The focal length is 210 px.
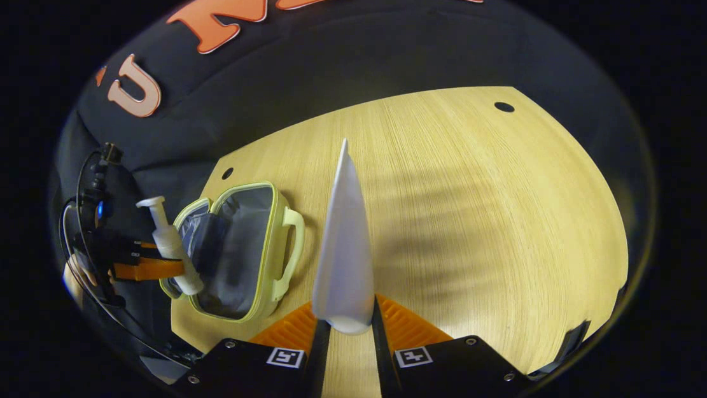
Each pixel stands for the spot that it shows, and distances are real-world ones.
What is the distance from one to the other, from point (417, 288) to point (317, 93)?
0.59 meters

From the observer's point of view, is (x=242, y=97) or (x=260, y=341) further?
(x=242, y=97)

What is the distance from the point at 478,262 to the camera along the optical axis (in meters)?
0.24

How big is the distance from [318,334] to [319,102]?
630 millimetres

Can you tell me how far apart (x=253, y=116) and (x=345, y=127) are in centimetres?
30.4

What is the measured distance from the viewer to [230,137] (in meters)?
0.62

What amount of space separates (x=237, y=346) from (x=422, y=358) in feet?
0.26

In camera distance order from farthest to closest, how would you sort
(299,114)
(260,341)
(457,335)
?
(299,114) > (457,335) > (260,341)

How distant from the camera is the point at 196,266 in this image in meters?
0.34

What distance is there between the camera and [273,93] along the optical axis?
18.96 inches

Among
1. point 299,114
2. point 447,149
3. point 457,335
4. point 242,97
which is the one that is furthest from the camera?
point 299,114

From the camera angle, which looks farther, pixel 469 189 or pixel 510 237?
pixel 469 189

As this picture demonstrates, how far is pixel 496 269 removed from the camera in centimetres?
22.7

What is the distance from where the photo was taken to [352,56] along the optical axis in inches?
15.53

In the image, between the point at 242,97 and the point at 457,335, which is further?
the point at 242,97

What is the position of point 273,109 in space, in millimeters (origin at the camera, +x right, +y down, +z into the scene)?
(-244, -318, 546)

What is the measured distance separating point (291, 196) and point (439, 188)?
31.8 cm

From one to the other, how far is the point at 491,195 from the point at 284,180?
46.2 cm

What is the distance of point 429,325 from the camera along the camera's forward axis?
0.283 feet

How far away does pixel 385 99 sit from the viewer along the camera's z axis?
0.56 m

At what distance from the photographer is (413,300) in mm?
247

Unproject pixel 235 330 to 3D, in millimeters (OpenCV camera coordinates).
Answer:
(-247, 310, 288)

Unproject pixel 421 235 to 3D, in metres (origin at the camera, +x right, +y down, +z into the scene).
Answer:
(0.107, 0.063, 0.304)
